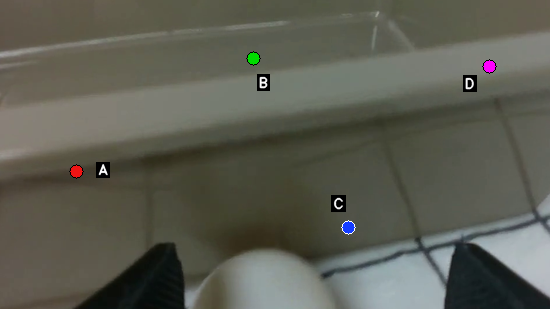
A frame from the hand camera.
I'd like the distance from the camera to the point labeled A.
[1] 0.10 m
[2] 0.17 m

1

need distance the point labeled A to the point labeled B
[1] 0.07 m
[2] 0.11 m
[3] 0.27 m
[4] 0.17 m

4

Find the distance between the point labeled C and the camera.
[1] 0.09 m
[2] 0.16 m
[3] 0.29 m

2

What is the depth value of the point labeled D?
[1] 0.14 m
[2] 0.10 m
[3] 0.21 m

2

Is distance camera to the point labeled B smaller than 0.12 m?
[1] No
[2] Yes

1

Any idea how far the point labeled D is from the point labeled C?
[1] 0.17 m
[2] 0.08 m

2

